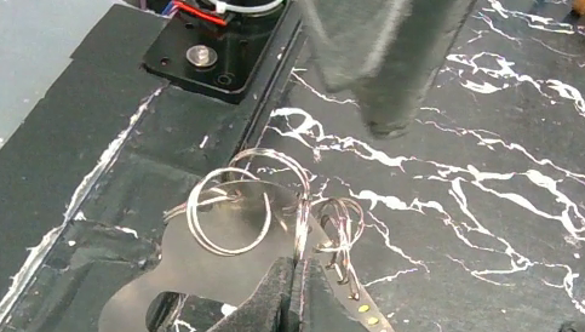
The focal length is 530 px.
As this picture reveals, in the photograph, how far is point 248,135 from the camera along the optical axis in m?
0.333

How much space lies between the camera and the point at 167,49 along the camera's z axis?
36.1 cm

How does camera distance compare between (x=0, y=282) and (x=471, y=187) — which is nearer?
(x=0, y=282)

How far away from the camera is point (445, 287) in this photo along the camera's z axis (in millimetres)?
282

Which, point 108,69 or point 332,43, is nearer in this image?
point 332,43

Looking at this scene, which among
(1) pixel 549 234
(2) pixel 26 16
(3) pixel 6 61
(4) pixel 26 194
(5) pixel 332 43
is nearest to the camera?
(5) pixel 332 43

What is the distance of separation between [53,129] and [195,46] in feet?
0.348

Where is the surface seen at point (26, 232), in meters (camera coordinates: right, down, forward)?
(-0.133, 0.034, 0.268)

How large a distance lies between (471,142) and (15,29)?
12.28 inches

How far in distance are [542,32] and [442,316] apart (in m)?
0.301

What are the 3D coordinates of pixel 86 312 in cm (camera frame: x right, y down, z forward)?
(-9.8, 7.0, 25.0)

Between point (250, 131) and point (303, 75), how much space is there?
6.5 centimetres

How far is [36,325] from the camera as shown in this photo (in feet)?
0.797

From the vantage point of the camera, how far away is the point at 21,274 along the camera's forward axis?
0.254 meters

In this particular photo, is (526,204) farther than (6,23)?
No

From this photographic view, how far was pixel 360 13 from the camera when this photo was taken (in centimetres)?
12.4

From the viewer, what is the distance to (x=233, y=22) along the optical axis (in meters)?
0.385

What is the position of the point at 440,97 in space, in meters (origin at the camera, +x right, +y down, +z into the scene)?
(0.107, -0.049, 0.379)

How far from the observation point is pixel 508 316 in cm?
27.6

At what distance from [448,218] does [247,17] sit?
19.8cm

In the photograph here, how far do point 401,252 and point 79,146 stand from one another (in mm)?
193

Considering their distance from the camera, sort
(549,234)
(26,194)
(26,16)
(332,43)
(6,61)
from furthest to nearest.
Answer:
1. (26,16)
2. (6,61)
3. (549,234)
4. (26,194)
5. (332,43)

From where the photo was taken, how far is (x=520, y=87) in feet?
1.316
